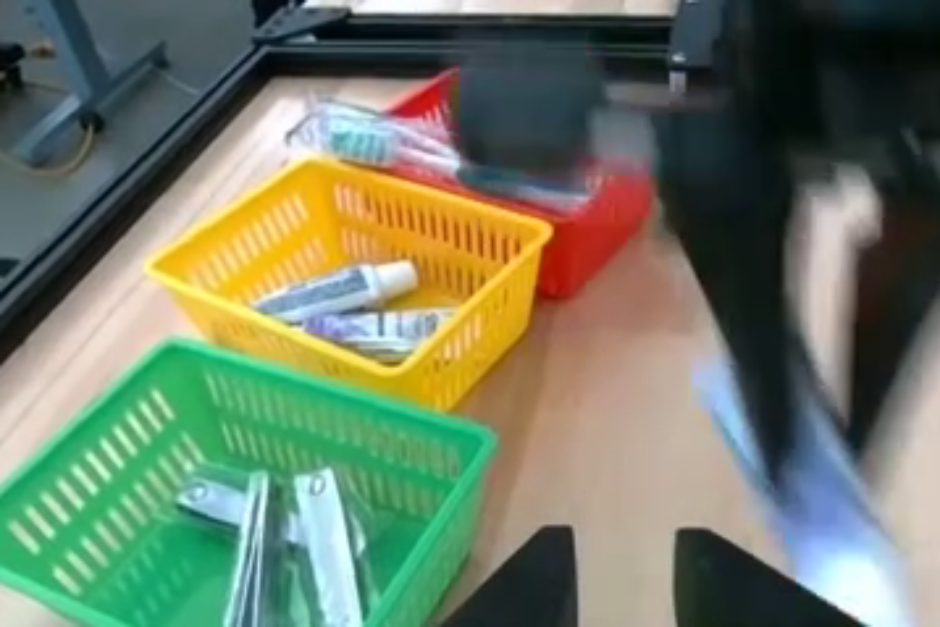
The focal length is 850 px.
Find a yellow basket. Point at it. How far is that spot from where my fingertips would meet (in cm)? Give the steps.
Where the fingertips would meet: pixel (629, 573), depth ≈ 11.0 cm
Yellow basket: pixel (337, 216), depth ≈ 44.5 cm
Forward = object depth - fingertip depth = 44.5 - 11.0 = 33.5 cm
Right of the fingertips ≈ -12.2 cm
Down from the fingertips ≈ -12.8 cm
Straight-line distance = sqrt(forward^2 + right^2 + down^2) = sqrt(33.5^2 + (-12.2)^2 + (-12.8)^2) = 37.9 cm
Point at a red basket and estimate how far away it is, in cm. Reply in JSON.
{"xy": [592, 232], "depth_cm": 41.3}
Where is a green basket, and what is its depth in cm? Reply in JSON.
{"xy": [80, 533], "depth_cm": 31.2}
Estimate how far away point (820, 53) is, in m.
0.177
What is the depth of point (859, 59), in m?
0.178
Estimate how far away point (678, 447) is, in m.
0.357
